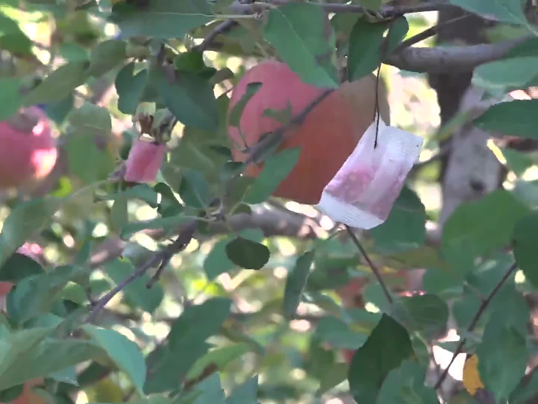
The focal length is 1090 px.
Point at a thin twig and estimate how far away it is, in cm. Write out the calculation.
Position in the image: (475, 323)
Edges: (435, 389), (513, 262)
Span in the image = sqrt((513 - 435)^2 + (389 - 262)^2) = 149 px
Real span ≈ 7.7 cm
Distance from the camera = focal length * real span / span in the image = 1090 * 7.7 / 149 = 56.3 cm
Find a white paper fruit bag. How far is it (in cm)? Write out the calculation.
Position in the image: (371, 177)
Edges: (339, 221), (406, 132)
Span in the image = sqrt((406 - 339)^2 + (221 - 132)^2) = 111 px
Real span ≈ 4.9 cm
Distance from the camera = focal length * real span / span in the image = 1090 * 4.9 / 111 = 48.1 cm
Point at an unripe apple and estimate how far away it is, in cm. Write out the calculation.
Position in the image: (314, 131)
Edges: (227, 114), (386, 123)
Span in the image = sqrt((386 - 227)^2 + (123 - 114)^2) = 159 px
Real span ≈ 8.6 cm
Distance from the camera = focal length * real span / span in the image = 1090 * 8.6 / 159 = 59.0 cm
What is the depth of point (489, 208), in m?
0.552
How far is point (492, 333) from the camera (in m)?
0.485
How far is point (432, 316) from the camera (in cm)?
58.8
